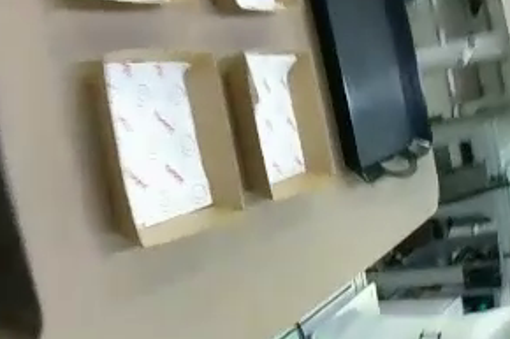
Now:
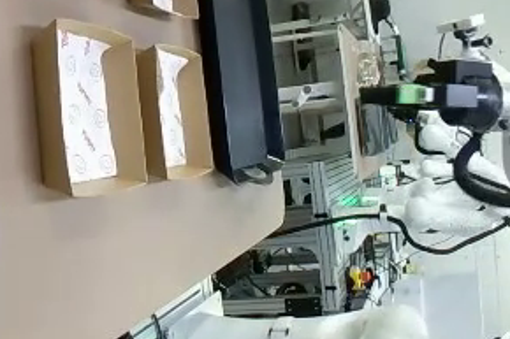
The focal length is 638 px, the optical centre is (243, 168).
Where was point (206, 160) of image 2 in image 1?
[327, 164]
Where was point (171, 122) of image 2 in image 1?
[283, 129]
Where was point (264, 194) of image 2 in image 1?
[408, 185]
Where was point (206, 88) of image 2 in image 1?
[327, 82]
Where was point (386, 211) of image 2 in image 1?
out of view
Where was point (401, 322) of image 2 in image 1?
out of view
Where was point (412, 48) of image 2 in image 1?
out of view
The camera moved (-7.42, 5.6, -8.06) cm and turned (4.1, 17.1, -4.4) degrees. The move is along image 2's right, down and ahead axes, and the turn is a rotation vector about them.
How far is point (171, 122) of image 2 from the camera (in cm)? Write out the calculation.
Match in image 1: (283, 129)
Lens distortion: small
Without the rotation = (283, 129) rotated by (-4.1, -17.1, 4.4) degrees = (91, 170)
Shift in x = 91 − 171 = -80 px
Pixels from centre = 91 − 243 = -152 px
Depth = (focal length × move right − pixels from centre × move ahead) ÷ shift = (638 × (-7.42) − (-152) × (-8.06)) ÷ (-80) = (-4733.96 − 1225.12) ÷ (-80) = -5959.08 ÷ (-80) = 74.5 cm
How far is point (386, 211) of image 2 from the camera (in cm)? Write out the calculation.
Match in image 1: out of view, so can't triangulate
Estimated depth ≈ 254.7 cm
